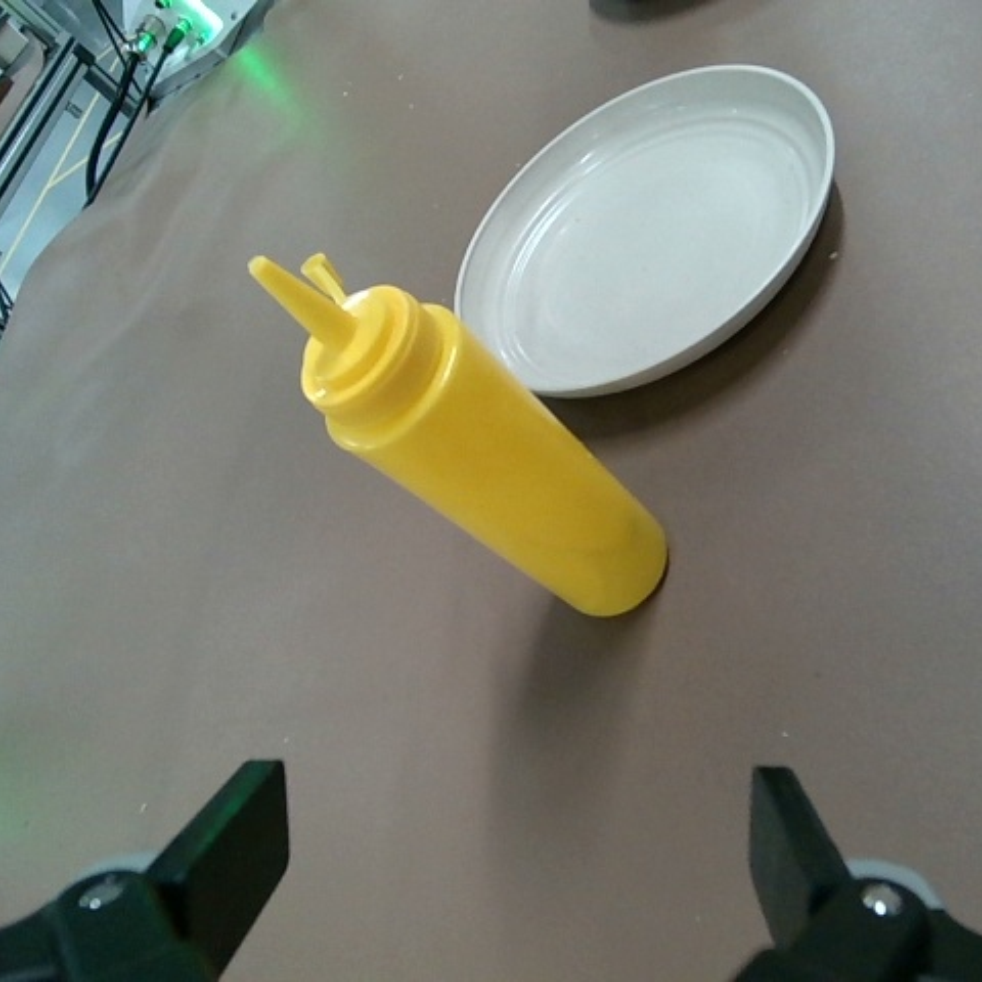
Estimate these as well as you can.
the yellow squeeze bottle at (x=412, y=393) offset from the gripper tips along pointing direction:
5.0 centimetres
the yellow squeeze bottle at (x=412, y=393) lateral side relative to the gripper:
Left
